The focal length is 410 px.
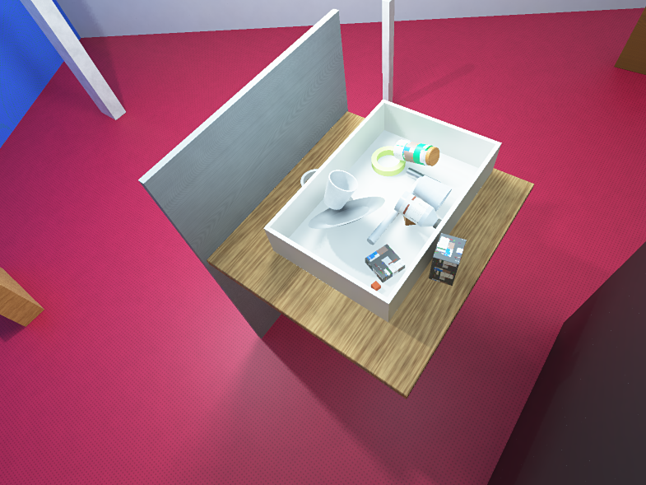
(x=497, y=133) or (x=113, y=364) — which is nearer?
(x=113, y=364)

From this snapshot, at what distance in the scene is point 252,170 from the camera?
1.220 meters

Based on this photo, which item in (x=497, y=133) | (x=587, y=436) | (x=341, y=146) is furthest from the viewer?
(x=497, y=133)

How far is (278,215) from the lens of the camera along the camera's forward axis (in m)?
1.135

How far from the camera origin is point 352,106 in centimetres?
255.1

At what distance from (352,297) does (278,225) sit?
29.0 cm

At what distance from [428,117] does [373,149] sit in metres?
0.209

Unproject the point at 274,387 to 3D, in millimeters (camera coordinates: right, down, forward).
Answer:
(-201, 601, 1691)

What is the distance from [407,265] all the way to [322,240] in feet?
0.857

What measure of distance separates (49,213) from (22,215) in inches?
6.90

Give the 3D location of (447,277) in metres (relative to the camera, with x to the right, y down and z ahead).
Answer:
(0.323, 0.090, 1.058)

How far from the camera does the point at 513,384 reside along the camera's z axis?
1579 millimetres

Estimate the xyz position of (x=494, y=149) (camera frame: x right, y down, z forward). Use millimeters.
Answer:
(488, -265, 1162)

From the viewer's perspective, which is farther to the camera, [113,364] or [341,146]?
[113,364]

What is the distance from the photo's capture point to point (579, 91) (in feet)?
7.777

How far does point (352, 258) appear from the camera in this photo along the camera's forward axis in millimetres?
1167

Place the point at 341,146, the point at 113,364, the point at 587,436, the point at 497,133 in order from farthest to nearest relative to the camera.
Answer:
the point at 497,133 → the point at 113,364 → the point at 341,146 → the point at 587,436

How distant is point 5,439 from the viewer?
1719 millimetres

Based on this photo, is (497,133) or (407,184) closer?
(407,184)

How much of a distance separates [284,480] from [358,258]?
93.4 centimetres

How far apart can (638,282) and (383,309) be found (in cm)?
64.2

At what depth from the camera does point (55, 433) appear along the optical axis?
170.5cm

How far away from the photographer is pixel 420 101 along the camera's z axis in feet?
8.193
